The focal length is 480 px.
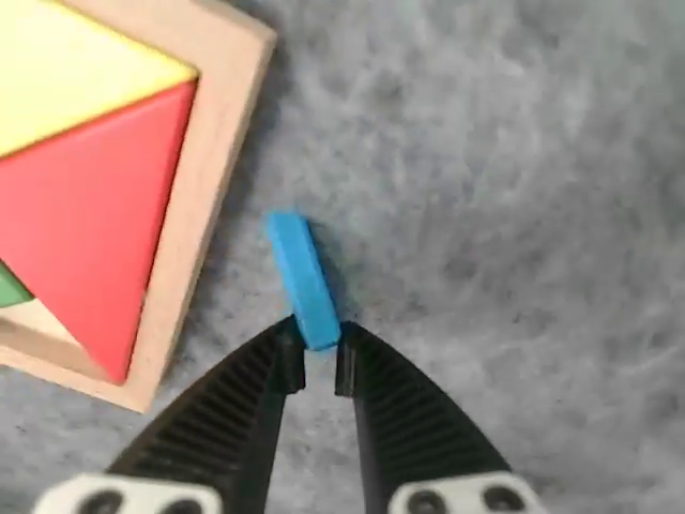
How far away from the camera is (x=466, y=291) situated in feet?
0.394

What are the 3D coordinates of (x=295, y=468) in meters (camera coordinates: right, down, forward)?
(-0.015, 0.079, 0.177)

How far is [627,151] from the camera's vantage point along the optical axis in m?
0.095

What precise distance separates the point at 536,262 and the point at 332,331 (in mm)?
50

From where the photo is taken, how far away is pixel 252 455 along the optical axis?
8.5cm

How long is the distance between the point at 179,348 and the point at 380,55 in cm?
10.3

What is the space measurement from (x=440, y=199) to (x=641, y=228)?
1.69 inches

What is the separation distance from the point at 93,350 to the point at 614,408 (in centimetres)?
14.5

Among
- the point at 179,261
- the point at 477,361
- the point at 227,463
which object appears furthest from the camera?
the point at 477,361

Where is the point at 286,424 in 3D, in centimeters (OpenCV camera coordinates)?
(-1.7, 5.8, 16.3)

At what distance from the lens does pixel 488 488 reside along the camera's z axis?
0.074m

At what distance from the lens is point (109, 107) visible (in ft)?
0.302

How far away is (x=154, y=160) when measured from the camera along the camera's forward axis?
97 millimetres

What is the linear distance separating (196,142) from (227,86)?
0.044 ft

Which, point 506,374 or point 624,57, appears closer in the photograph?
point 624,57

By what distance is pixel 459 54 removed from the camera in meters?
0.089

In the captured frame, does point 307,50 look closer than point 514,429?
Yes

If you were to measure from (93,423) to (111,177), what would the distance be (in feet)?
0.373

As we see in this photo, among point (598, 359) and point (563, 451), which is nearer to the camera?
point (598, 359)

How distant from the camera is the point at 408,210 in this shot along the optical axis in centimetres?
10.9

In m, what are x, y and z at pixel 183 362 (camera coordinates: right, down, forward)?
(-0.047, 0.034, 0.150)

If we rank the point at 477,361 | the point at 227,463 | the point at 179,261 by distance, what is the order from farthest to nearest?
the point at 477,361 → the point at 179,261 → the point at 227,463

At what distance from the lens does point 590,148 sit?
0.096m
